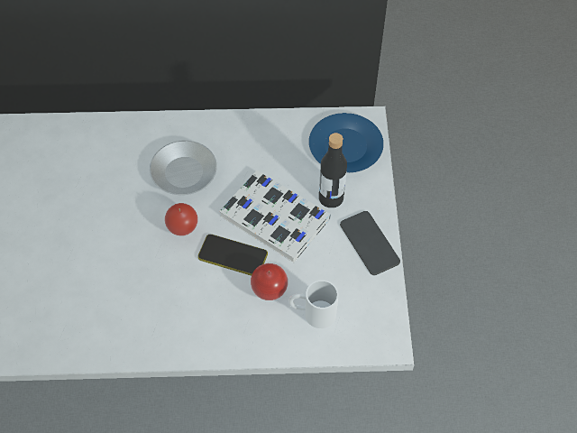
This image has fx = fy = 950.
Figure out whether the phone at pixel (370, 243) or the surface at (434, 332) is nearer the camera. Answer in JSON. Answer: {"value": "phone at pixel (370, 243)"}
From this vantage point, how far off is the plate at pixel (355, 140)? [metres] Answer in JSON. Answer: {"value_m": 2.36}
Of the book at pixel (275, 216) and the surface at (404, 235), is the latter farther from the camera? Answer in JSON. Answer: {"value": true}
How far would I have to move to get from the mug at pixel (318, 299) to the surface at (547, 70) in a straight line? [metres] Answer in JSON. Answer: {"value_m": 1.87}
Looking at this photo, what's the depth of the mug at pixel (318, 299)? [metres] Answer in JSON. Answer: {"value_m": 2.11}
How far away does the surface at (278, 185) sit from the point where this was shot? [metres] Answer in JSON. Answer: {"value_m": 2.26}
